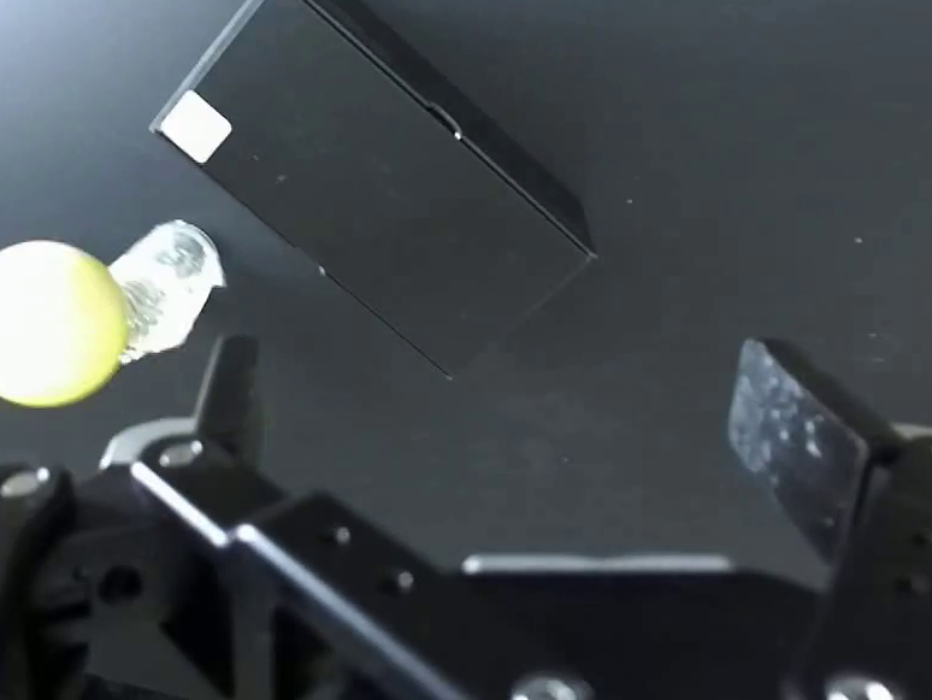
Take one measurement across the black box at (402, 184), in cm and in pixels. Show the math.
True span: about 20.0 cm
Opposite edges: (221, 33), (544, 302)
Span in pixels = sqrt((544 - 221)^2 + (302 - 33)^2) = 420 px
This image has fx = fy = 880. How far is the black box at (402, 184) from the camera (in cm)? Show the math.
Depth = focal length * true span / span in pixels = 880 * 20.0 / 420 = 41.9 cm
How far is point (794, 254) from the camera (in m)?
0.483
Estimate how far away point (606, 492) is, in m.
0.566
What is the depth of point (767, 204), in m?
0.474
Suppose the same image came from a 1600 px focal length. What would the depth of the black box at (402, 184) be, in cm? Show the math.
Depth = focal length * true span / span in pixels = 1600 * 20.0 / 420 = 76.2 cm
